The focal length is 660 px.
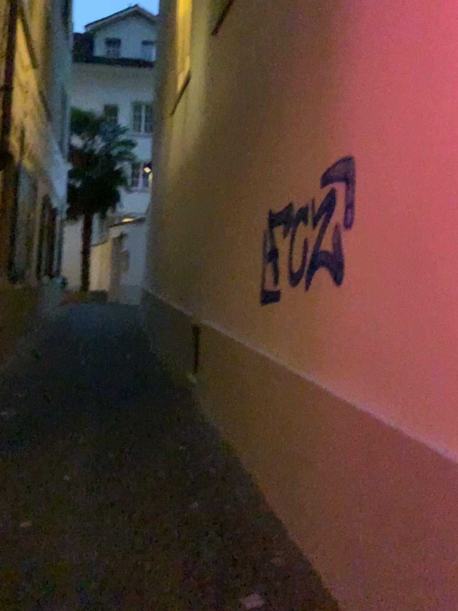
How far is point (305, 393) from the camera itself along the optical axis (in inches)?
121

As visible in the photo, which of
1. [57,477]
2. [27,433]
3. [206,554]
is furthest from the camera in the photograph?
[27,433]

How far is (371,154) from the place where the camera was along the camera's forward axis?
2547 mm

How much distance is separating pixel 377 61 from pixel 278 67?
1.45 m

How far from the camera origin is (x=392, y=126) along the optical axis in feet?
7.71

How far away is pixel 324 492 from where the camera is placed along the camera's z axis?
112 inches

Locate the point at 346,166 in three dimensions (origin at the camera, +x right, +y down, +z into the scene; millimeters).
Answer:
(499, -590, 2778)

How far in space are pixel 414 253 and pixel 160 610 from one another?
1653 millimetres

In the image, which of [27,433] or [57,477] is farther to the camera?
[27,433]

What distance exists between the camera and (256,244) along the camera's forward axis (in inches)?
165

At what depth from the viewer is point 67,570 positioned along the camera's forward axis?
2864 millimetres

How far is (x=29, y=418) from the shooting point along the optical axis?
5.01m

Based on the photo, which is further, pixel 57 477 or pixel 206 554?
pixel 57 477

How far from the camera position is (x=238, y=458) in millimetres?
4326

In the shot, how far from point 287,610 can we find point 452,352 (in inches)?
51.2

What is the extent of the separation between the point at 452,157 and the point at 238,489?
2.50 meters

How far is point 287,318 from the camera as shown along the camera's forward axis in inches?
139

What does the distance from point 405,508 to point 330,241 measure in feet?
4.03

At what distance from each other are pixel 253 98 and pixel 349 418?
2.61 m

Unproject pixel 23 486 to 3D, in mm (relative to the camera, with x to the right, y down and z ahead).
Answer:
(-1180, 1038, 3803)

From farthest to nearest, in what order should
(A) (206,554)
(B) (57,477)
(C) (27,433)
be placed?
(C) (27,433) > (B) (57,477) > (A) (206,554)

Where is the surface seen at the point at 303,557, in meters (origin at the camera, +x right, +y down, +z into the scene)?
(0.33, 1.11, 2.97)
